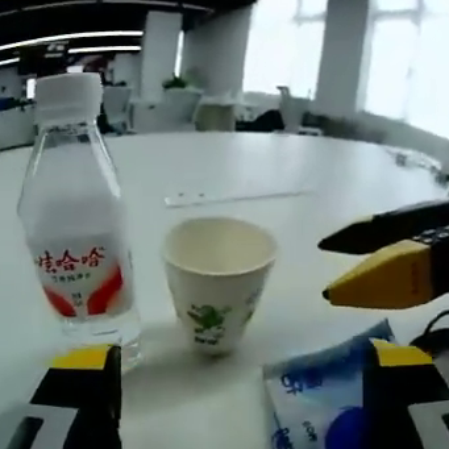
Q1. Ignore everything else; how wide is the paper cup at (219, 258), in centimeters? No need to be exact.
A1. Roughly 6 cm

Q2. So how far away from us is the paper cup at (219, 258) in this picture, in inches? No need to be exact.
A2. Roughly 8 in

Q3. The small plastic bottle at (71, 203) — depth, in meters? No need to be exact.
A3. Roughly 0.10 m

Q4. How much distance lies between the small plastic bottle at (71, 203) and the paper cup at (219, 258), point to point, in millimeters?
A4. Roughly 113 mm

